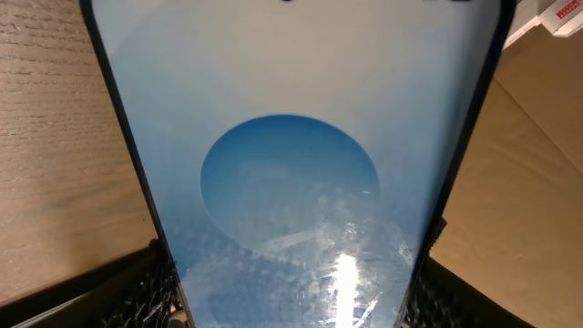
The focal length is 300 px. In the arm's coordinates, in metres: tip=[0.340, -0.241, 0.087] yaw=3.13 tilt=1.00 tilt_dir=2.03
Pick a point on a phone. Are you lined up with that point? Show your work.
Phone: at (291, 164)
Spot straight below the gripper: (290, 269)
Error right in the image: about 0.015 m
Error up in the image: about 0.034 m
Image right, in the arm's axes = (cos(yaw), sin(yaw)) = (cos(3.13), sin(3.13)) = (-1.000, 0.012)
Image up, in the arm's axes = (-sin(yaw), cos(yaw)) = (-0.012, -1.000)
Move = error right * image right + error up * image up = 0.015 * (-1.000, 0.012) + 0.034 * (-0.012, -1.000) = (-0.015, -0.034) m
Goal = tip + move = (0.340, -0.241) + (-0.015, -0.034) = (0.325, -0.275) m
Length of the move = sqrt((-0.015)^2 + (-0.034)^2) = 0.037 m
Lined up (within 0.02 m)? 0.037 >= 0.02, so no
